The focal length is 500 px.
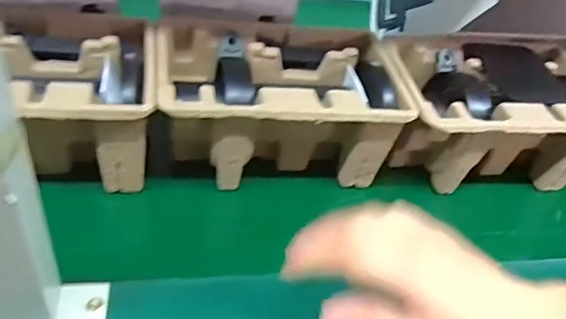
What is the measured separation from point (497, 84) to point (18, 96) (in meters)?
0.44

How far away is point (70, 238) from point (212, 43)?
8.67 inches

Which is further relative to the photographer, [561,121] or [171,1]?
[171,1]

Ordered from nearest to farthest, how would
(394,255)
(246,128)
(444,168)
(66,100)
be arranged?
1. (394,255)
2. (66,100)
3. (246,128)
4. (444,168)

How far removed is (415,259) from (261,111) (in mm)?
177

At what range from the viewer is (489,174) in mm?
558

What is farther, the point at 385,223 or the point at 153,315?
the point at 153,315

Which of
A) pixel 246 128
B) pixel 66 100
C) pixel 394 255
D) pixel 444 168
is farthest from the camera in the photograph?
pixel 444 168

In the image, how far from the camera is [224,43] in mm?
482

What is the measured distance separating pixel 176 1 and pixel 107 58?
0.416 ft

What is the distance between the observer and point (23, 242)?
0.28 meters

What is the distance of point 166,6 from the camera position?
535 mm

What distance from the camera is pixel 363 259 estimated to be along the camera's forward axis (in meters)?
0.30

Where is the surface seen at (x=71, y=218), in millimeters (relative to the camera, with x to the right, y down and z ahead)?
(-175, 48, 413)

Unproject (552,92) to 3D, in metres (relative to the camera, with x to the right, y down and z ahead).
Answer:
(0.276, -0.069, 0.511)

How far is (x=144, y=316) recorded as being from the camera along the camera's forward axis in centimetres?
42.8

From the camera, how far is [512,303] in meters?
0.28

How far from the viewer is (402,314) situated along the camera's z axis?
0.28m

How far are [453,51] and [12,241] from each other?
459 mm

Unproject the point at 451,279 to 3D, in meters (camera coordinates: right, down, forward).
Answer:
(0.099, 0.070, 0.292)

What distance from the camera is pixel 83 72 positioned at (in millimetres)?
459

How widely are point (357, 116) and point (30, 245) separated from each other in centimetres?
26.8

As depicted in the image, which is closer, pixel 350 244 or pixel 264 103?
pixel 350 244
